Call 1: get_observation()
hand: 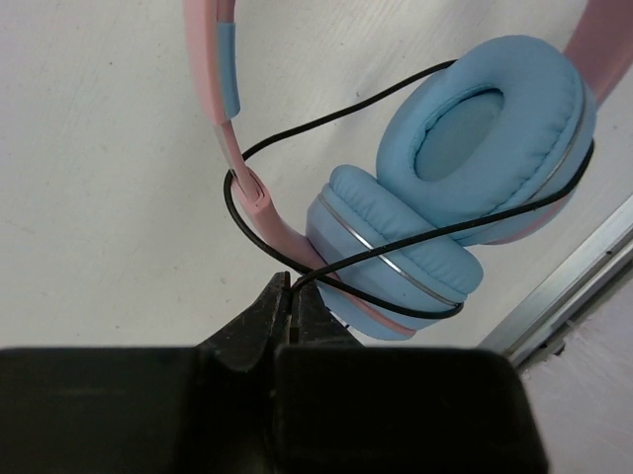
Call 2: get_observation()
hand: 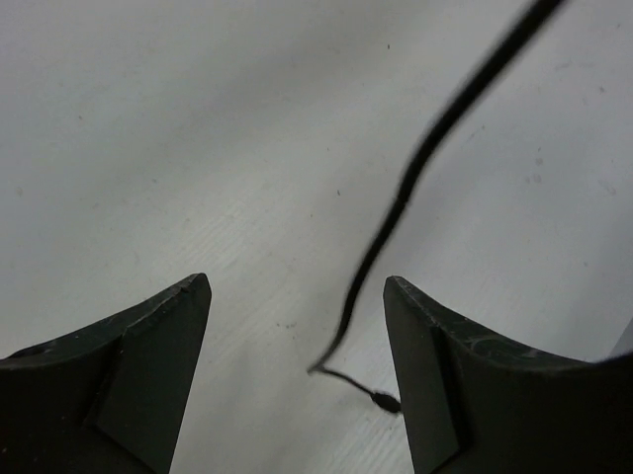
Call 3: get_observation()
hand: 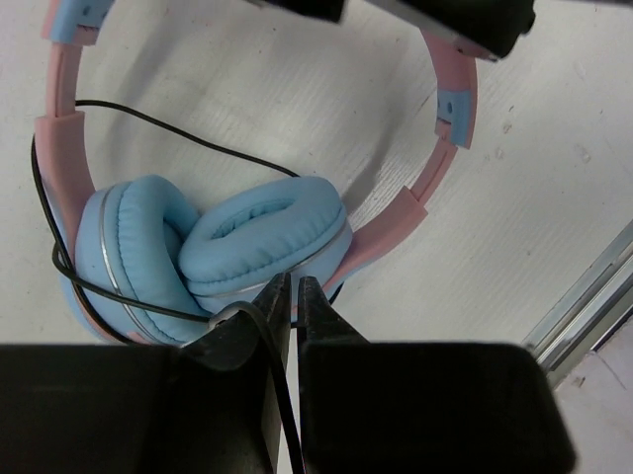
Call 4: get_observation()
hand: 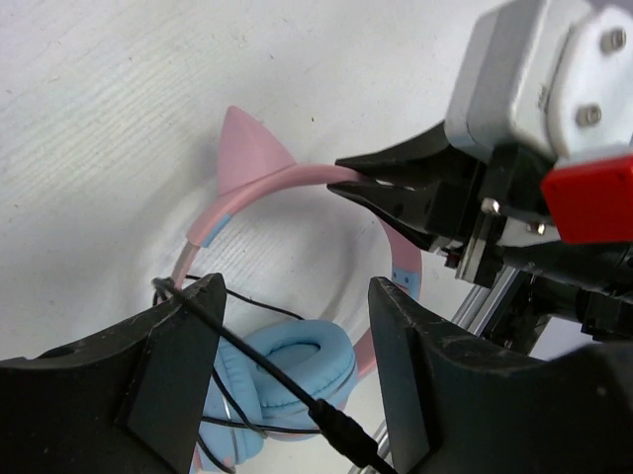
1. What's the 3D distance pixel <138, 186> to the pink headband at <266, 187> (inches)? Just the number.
3.6
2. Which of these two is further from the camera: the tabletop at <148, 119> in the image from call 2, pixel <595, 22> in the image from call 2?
pixel <595, 22> in the image from call 2
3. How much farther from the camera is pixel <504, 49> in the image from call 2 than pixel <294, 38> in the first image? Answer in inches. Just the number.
2.1
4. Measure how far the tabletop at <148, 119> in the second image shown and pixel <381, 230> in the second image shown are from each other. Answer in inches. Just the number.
7.4
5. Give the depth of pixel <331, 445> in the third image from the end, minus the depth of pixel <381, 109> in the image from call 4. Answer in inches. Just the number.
-5.1
